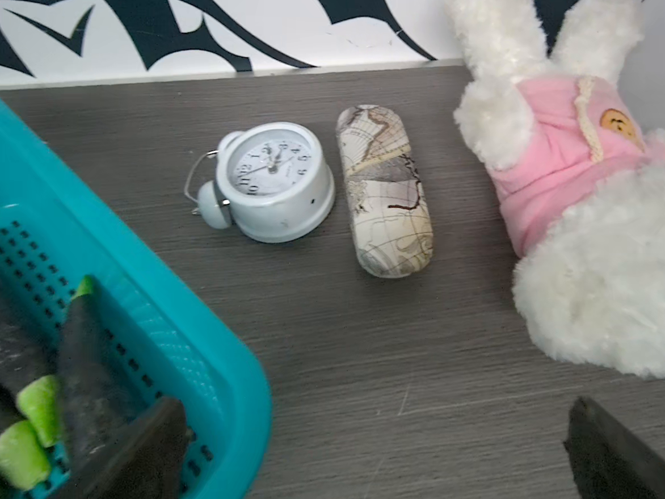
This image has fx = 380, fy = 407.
* **the white alarm clock seen at (271, 179) axial distance ahead of gripper:** 203 mm.
* **the white alarm clock seen at (271, 179) left-right relation to gripper:** Left.
